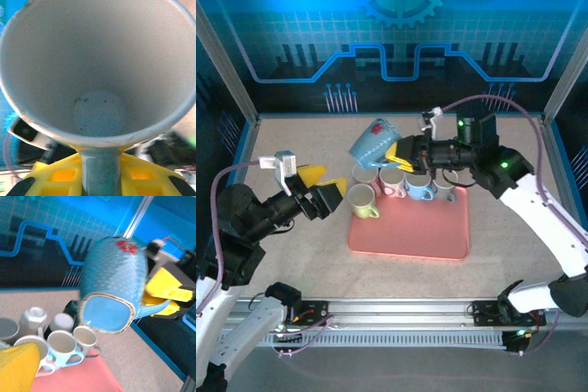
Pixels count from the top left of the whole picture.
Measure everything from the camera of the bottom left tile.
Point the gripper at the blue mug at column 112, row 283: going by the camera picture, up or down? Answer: Up
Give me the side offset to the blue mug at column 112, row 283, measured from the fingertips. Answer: 0.6 cm left
